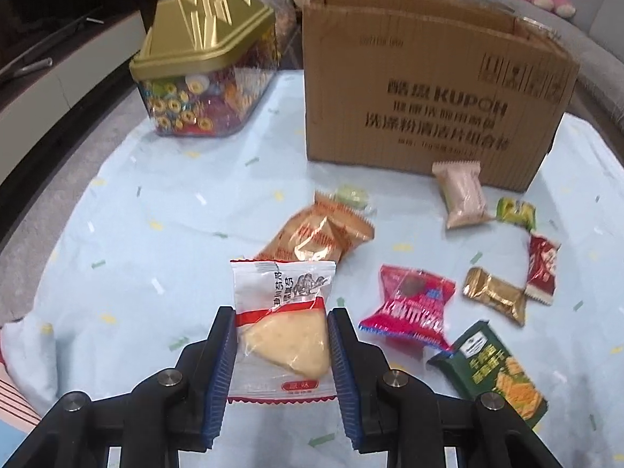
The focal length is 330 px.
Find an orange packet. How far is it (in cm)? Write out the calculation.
Pixel: (321, 236)
Endpoints: (290, 217), (335, 263)
Size in pixels = sqrt((335 - 290)^2 + (263 - 217)^2) = 64 px
True size: about 4.4 cm
Depth = focal length * true size / size in pixels = 330 * 4.4 / 64 = 22.7 cm
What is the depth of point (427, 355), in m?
0.187
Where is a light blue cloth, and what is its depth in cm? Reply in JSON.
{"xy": [158, 212], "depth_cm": 28.6}
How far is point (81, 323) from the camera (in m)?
0.218
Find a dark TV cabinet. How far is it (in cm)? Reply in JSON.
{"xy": [39, 103], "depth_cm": 87.6}
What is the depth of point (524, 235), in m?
0.237
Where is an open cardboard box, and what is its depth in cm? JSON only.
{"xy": [431, 100], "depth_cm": 22.7}
